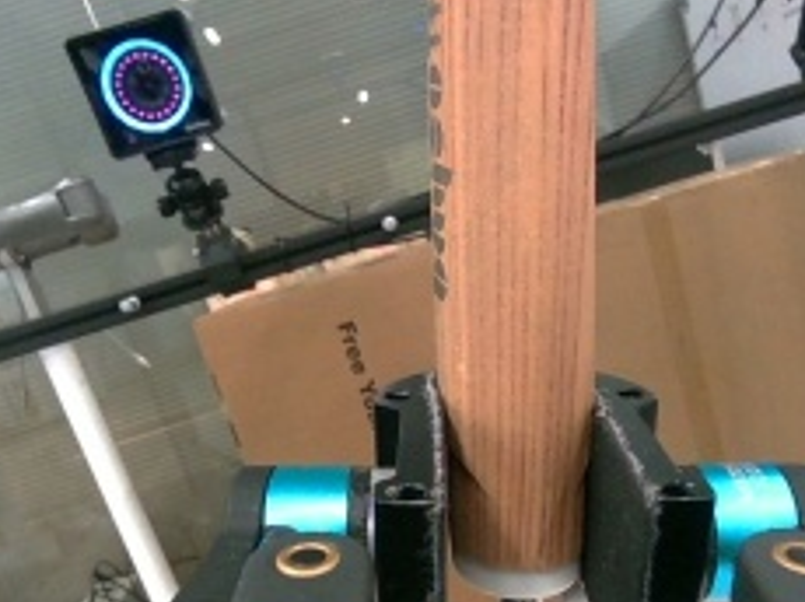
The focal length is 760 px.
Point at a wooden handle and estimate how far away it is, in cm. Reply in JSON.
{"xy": [509, 36], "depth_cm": 8.4}
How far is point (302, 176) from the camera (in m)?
2.40
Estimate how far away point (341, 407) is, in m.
1.75
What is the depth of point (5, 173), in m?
2.35
